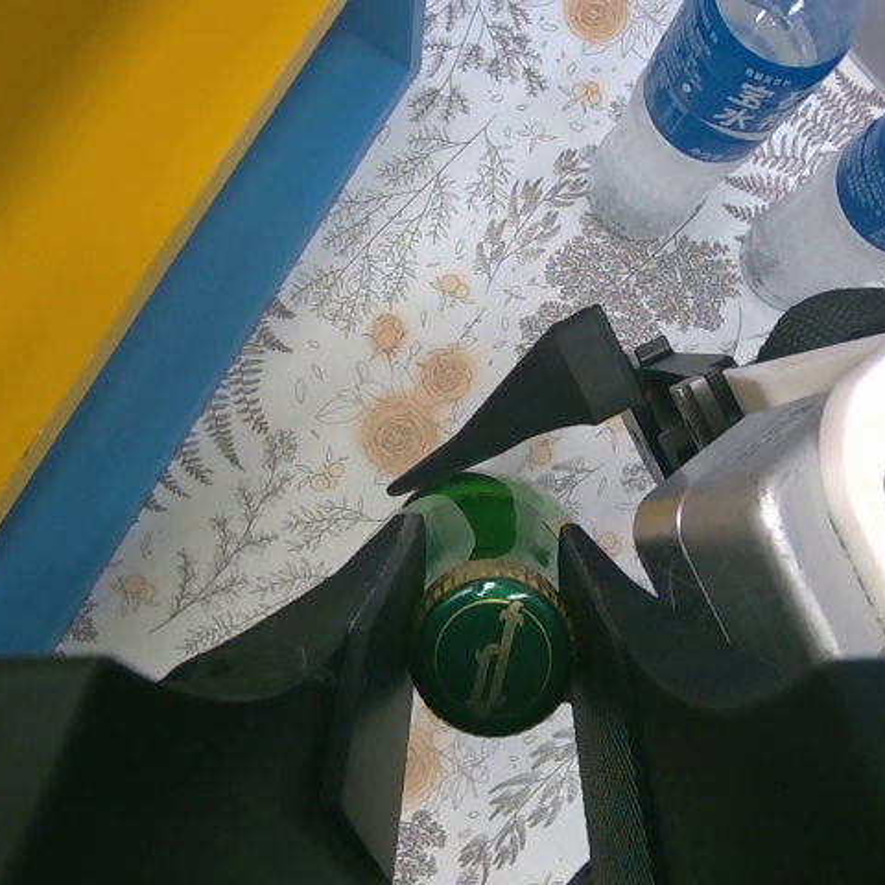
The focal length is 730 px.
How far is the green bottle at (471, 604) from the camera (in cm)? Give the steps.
True span ~ 2.2 cm
Edges: (420, 606), (559, 602)
Span in the image = sqrt((559 - 420)**2 + (606 - 602)**2) = 139 px
Depth = focal length * true span / span in the image = 730 * 2.2 / 139 = 11.6 cm
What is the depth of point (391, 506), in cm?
38.5
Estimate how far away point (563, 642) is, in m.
0.114
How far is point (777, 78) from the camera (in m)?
0.264
